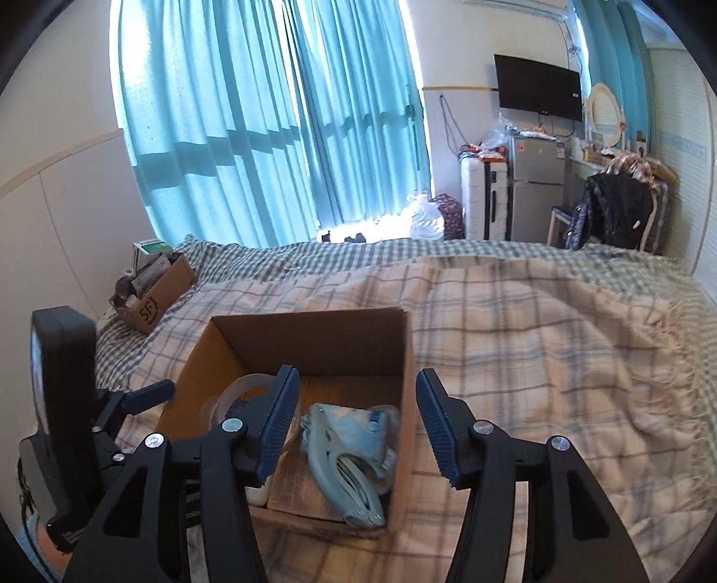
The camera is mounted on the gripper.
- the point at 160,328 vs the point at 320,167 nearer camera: the point at 160,328
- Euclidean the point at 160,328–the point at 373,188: 206 cm
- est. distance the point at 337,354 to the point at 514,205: 177 cm
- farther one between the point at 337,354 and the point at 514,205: the point at 514,205
